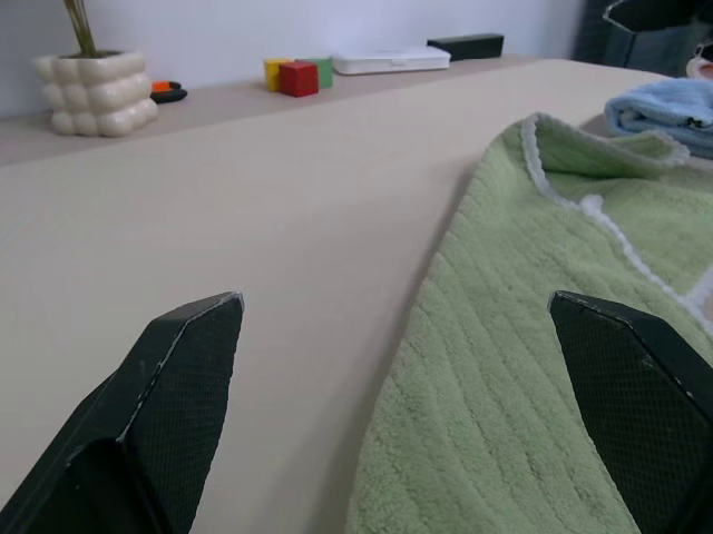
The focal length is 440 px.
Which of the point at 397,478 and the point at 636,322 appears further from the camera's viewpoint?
the point at 397,478

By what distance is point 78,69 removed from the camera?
44.7cm

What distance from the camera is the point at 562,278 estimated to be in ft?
0.739

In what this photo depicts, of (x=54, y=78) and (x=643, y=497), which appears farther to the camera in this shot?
(x=54, y=78)

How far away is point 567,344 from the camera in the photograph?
9.3 cm

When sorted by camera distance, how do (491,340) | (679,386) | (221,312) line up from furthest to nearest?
(491,340) > (221,312) > (679,386)

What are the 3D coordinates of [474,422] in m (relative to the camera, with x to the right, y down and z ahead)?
(0.042, 0.055, 0.155)

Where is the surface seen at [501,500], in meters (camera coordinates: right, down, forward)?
(0.045, 0.071, 0.132)

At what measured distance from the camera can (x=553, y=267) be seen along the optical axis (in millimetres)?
233

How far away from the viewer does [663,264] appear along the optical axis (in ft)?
0.803

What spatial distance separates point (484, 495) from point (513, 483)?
0.011m

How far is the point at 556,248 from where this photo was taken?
0.813ft

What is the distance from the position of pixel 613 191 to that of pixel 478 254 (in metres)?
0.150

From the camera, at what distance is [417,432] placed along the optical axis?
148mm

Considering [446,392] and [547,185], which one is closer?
[446,392]

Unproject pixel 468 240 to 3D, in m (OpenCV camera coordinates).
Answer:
(0.067, -0.016, 0.259)

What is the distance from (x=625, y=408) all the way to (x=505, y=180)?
276 mm

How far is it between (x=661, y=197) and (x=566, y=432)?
244mm

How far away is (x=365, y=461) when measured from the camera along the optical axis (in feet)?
0.446

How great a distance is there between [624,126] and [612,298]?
326 millimetres

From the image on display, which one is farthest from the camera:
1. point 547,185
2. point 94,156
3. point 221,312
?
point 94,156

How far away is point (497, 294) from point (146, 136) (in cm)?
42.4

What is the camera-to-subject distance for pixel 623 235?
26.6 centimetres
